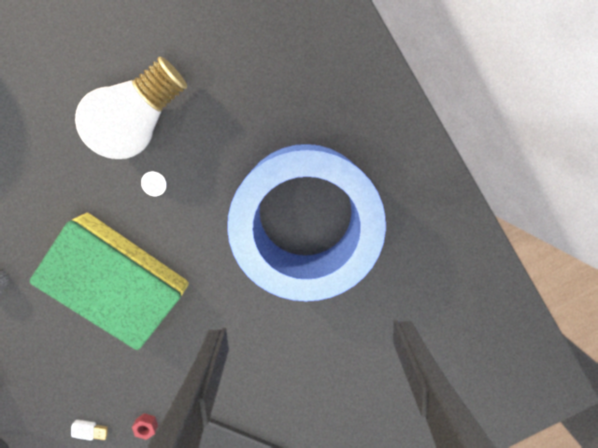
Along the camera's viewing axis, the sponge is 29.6 centimetres out.
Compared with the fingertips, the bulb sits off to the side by 11.7 centimetres to the left.
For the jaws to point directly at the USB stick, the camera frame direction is down.
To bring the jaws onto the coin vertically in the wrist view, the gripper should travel 3.3 centimetres up.
